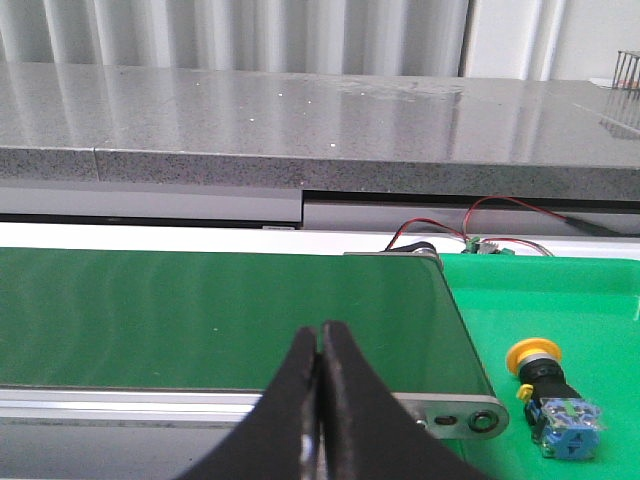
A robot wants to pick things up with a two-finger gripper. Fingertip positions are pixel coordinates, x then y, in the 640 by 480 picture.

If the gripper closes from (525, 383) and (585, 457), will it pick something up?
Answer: No

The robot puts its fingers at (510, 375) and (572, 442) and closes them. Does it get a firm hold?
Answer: No

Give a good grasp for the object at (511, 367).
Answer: [[505, 396], [605, 441]]

